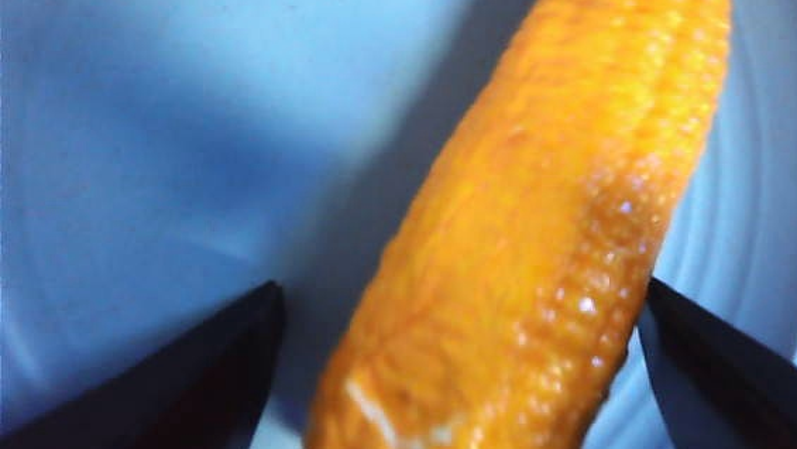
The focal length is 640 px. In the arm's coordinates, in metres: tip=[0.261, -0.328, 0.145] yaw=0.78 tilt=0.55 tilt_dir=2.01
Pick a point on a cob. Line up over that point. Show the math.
Cob: pixel (463, 290)
Where the gripper would land: (467, 296)
Offset right in the image ≈ -0.006 m
Offset up in the image ≈ 0.003 m
Image right, in the arm's axes = (cos(yaw), sin(yaw)) = (cos(0.78), sin(0.78)) = (0.711, 0.703)
Image up, in the arm's axes = (-sin(yaw), cos(yaw)) = (-0.703, 0.711)
Move = offset right × image right + offset up × image up = -0.006 × (0.711, 0.703) + 0.003 × (-0.703, 0.711) = (-0.006, -0.002) m
Goal = tip + move = (0.261, -0.328) + (-0.006, -0.002) = (0.255, -0.330) m
Length of the move = √((-0.006)² + (-0.002)²) = 0.006 m
Lined up already (within 0.02 m)? 0.006 < 0.02, so yes
